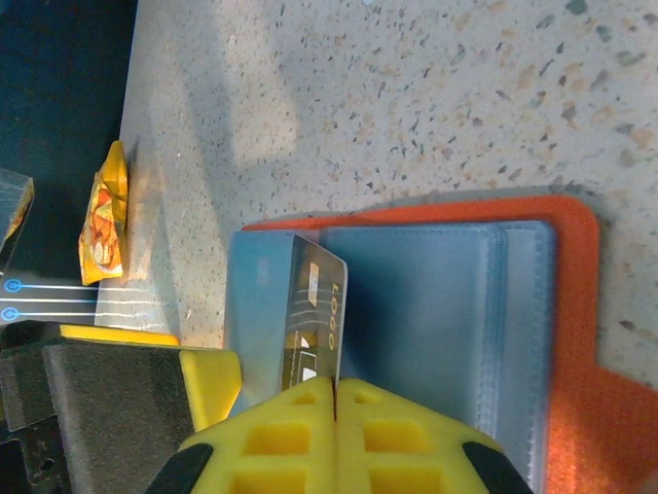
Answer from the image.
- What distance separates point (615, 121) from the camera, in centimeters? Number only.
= 7.2
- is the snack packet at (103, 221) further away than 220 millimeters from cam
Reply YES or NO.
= YES
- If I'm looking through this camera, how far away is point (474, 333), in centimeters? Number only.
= 8.1
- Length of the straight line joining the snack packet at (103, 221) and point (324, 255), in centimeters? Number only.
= 34.0
